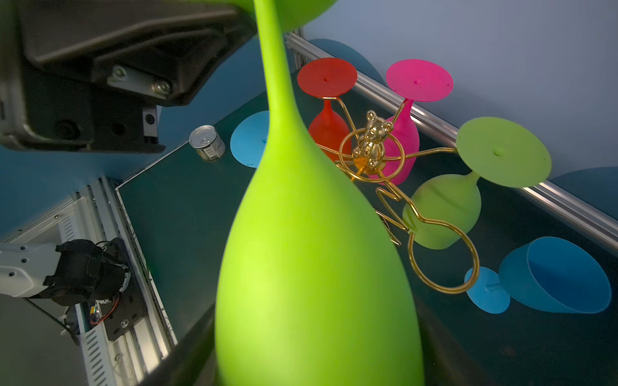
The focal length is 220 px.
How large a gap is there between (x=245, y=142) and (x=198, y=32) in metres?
0.149

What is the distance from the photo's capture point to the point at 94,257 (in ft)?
1.266

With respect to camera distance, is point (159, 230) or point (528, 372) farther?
point (159, 230)

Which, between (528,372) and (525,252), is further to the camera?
(528,372)

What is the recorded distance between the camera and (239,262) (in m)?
0.064

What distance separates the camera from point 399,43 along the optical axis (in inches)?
20.38

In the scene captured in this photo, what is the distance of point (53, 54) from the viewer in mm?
79

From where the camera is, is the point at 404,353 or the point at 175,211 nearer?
the point at 404,353

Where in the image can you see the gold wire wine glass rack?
(369,140)

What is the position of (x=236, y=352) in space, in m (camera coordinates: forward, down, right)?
(0.058, 0.044, -0.020)

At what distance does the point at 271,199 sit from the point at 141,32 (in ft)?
0.249

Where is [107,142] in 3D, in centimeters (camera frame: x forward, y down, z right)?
(10.2, -1.5, -9.6)

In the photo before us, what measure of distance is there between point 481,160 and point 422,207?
0.341ft

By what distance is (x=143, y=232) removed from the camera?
532 mm

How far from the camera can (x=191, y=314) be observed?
1.416 ft

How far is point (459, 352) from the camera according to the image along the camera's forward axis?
0.203 feet

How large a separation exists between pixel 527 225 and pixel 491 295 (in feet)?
0.564

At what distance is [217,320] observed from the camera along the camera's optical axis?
0.067 metres
